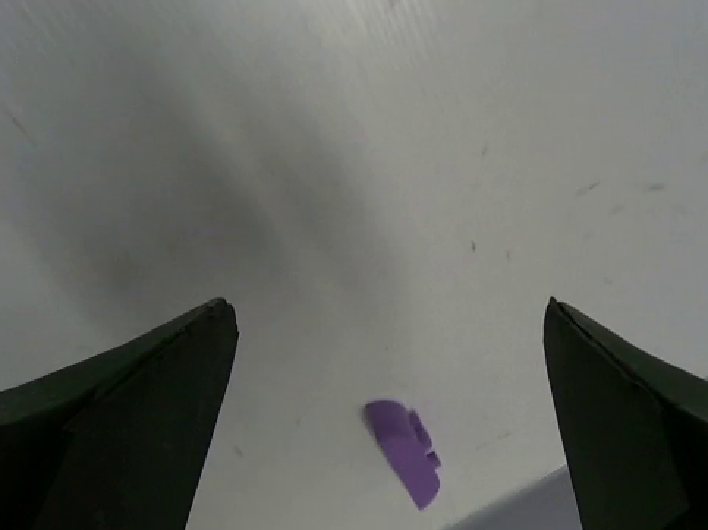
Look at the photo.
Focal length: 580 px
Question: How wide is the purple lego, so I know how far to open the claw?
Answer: 2.9 centimetres

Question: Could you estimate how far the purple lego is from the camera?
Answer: 33.1 centimetres

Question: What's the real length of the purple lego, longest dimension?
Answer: 6.4 centimetres

